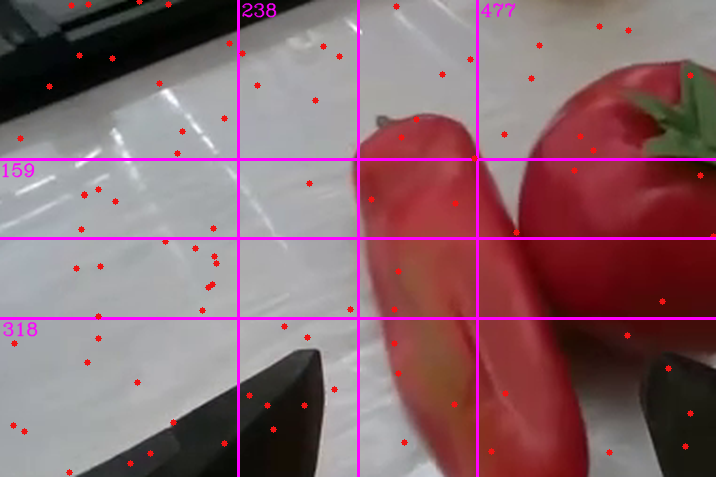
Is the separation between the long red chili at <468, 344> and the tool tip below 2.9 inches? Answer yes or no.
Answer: Yes
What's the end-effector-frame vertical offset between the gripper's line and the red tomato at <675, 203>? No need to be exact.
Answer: Up by 1 inch
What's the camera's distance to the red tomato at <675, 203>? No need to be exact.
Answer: ~5 inches
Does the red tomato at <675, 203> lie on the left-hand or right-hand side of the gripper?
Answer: Right
